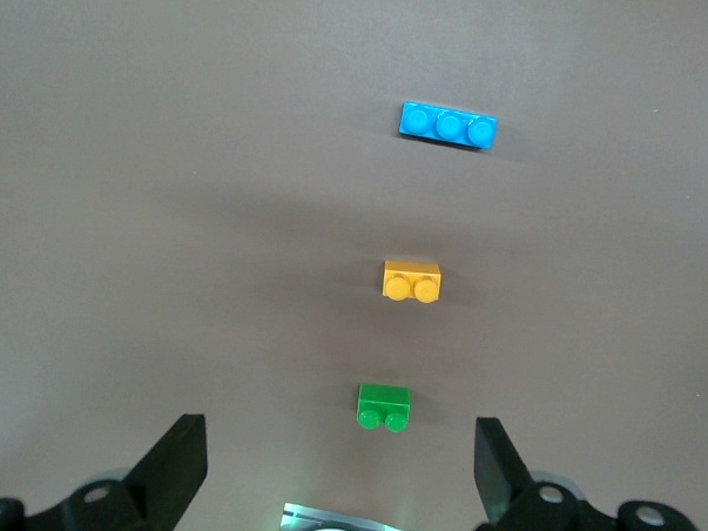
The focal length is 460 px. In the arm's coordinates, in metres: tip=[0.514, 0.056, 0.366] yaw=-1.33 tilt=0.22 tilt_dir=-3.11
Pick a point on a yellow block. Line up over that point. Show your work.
Yellow block: at (411, 282)
Where the gripper would land: (376, 209)
Gap right in the picture ≈ 0.038 m
Gap up in the picture ≈ -0.072 m
Picture right, in the arm's axes = (cos(yaw), sin(yaw)) = (cos(-1.33), sin(-1.33)) = (0.238, -0.971)
Picture up, in the arm's axes = (-sin(yaw), cos(yaw)) = (0.971, 0.238)
Move = gap right × picture right + gap up × picture up = 0.038 × (0.238, -0.971) + (-0.072) × (0.971, 0.238) = (-0.061, -0.054) m
New position = tip + move = (0.514, 0.056) + (-0.061, -0.054) = (0.453, 0.002) m
Distance to move = √((-0.061)² + (-0.054)²) = 0.081 m
Lined up before the move (within 0.02 m)? 0.081 ≥ 0.02, so no
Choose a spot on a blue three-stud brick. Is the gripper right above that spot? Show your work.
Blue three-stud brick: at (449, 125)
Where the gripper would land: (376, 209)
Gap right in the picture ≈ 0.074 m
Gap up in the picture ≈ 0.093 m
Picture right, in the arm's axes = (cos(yaw), sin(yaw)) = (cos(-1.33), sin(-1.33)) = (0.238, -0.971)
Picture up, in the arm's axes = (-sin(yaw), cos(yaw)) = (0.971, 0.238)
Move = gap right × picture right + gap up × picture up = 0.074 × (0.238, -0.971) + 0.093 × (0.971, 0.238) = (0.108, -0.050) m
New position = tip + move = (0.514, 0.056) + (0.108, -0.050) = (0.622, 0.006) m
Distance to move = √(0.108² + (-0.050)²) = 0.119 m
Lined up (within 0.02 m)? 0.119 ≥ 0.02, so no
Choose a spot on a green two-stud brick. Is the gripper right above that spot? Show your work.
Green two-stud brick: at (384, 407)
Where the gripper would land: (376, 209)
Gap right in the picture ≈ 0.006 m
Gap up in the picture ≈ -0.234 m
Picture right, in the arm's axes = (cos(yaw), sin(yaw)) = (cos(-1.33), sin(-1.33)) = (0.238, -0.971)
Picture up, in the arm's axes = (-sin(yaw), cos(yaw)) = (0.971, 0.238)
Move = gap right × picture right + gap up × picture up = 0.006 × (0.238, -0.971) + (-0.234) × (0.971, 0.238) = (-0.226, -0.062) m
New position = tip + move = (0.514, 0.056) + (-0.226, -0.062) = (0.288, -0.006) m
Distance to move = √((-0.226)² + (-0.062)²) = 0.234 m
Lined up (within 0.02 m)? 0.234 ≥ 0.02, so no
